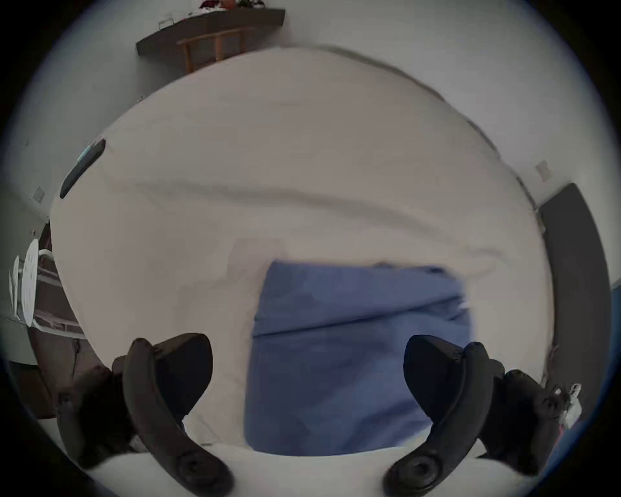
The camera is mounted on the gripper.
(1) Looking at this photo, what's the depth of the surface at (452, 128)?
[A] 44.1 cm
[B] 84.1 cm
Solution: [A] 44.1 cm
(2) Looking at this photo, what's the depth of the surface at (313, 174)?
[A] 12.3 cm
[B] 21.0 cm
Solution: [B] 21.0 cm
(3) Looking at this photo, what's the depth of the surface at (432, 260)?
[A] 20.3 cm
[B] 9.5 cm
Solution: [A] 20.3 cm
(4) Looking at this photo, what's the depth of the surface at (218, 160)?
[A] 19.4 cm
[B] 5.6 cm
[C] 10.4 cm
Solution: [A] 19.4 cm
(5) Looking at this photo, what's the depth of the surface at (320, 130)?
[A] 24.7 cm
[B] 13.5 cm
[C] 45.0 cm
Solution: [A] 24.7 cm
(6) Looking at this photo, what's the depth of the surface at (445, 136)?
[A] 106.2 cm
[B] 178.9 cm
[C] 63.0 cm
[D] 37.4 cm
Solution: [D] 37.4 cm
